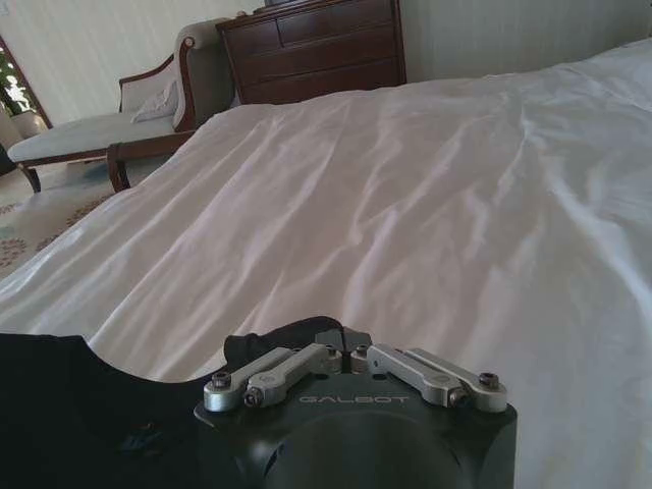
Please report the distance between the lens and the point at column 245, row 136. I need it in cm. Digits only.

102.9

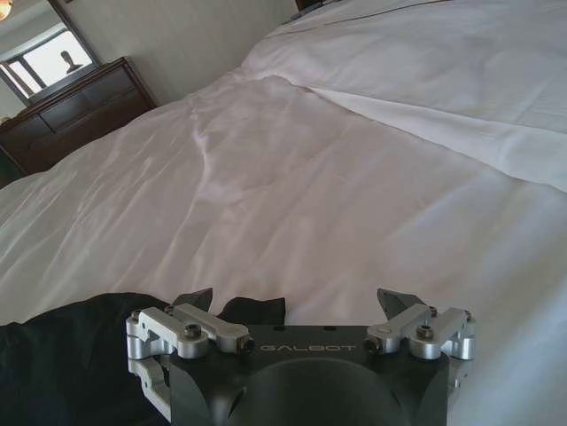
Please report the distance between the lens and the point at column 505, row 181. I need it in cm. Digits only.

23.8

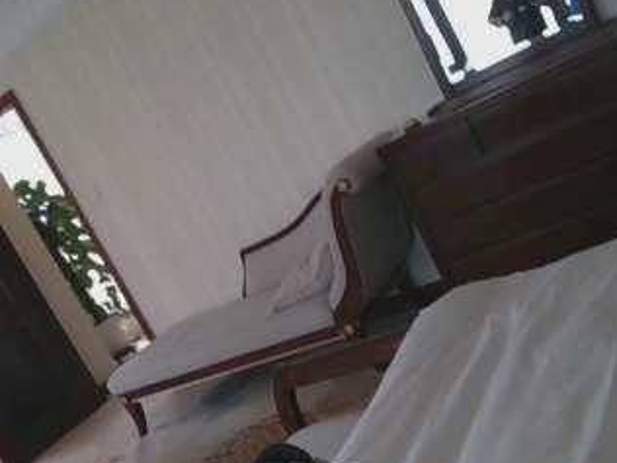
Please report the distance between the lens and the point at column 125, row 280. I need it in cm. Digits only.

453.1

